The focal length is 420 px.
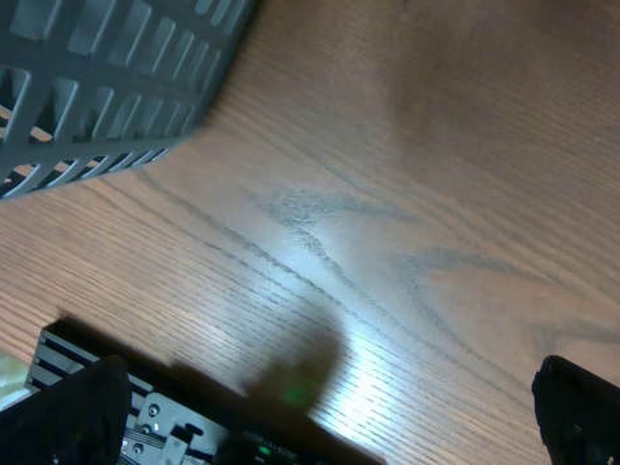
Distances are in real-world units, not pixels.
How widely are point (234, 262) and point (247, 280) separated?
0.017 metres

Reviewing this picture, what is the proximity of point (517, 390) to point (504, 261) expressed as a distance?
3.99 inches

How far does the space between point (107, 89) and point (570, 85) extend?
0.903 ft

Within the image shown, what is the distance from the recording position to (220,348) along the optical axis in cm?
34.4

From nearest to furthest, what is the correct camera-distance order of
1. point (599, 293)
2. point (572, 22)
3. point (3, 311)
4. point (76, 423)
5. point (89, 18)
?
point (76, 423)
point (89, 18)
point (572, 22)
point (599, 293)
point (3, 311)

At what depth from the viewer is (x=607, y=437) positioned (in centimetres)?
6.5

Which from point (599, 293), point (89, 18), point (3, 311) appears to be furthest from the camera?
point (3, 311)

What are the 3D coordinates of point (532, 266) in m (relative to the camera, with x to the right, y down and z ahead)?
(0.159, 0.024, 0.292)

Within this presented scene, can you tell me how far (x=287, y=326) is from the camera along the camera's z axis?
331 mm

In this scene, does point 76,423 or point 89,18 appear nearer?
point 76,423

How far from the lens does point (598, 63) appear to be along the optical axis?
26.4 centimetres

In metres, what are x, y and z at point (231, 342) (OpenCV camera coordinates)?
(-0.063, 0.089, 0.342)

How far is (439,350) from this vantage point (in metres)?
0.314

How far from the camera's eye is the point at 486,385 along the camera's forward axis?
0.312 m

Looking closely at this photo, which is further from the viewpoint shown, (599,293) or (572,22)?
(599,293)

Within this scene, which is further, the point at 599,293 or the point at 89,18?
the point at 599,293

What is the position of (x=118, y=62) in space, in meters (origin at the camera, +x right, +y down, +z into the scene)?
(-0.079, -0.070, 0.176)

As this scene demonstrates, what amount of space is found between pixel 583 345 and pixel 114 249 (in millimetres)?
367

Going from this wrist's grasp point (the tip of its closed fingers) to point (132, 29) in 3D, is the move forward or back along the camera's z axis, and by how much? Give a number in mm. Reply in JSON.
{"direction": "forward", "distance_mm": 76}

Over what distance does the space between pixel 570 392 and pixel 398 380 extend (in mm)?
262

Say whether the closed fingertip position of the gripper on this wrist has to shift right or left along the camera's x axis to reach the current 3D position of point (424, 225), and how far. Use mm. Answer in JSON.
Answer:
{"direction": "right", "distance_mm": 80}

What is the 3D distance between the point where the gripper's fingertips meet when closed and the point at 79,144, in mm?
156

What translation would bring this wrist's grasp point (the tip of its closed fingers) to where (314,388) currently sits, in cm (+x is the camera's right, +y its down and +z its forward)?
(0.1, 9.1, 24.1)

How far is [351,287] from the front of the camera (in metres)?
0.317

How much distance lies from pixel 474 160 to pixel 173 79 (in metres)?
0.200

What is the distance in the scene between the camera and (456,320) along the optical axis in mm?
308

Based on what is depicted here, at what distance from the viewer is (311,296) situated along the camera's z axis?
32.4 cm
